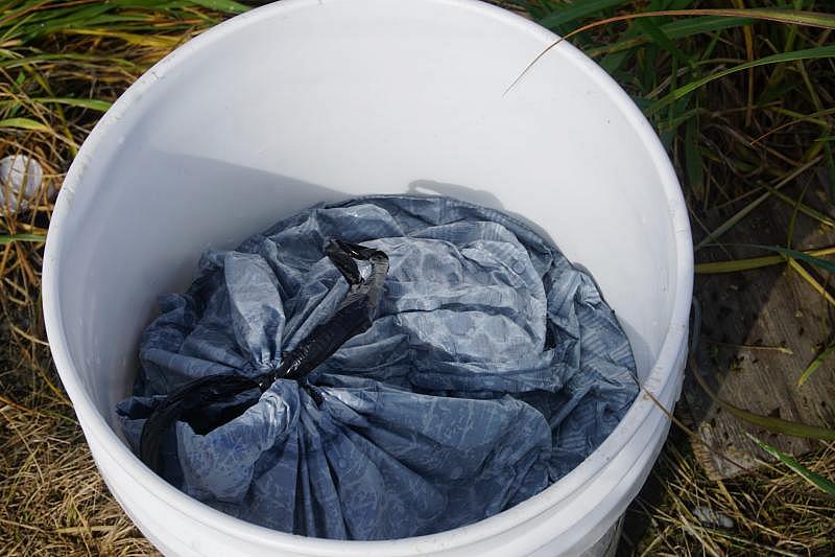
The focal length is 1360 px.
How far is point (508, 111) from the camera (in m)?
0.700
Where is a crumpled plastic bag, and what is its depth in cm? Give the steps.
Pixel: (397, 385)
Endpoints: (117, 410), (630, 351)
Apparent size = sqrt((630 - 117)**2 + (410 - 351)**2) = 516 px
True size ~ 26.0 cm
Distance = focal length * true size / apparent size = 1360 * 26.0 / 516 = 68.5 cm
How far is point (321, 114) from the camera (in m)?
0.723
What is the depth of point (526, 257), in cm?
71.7
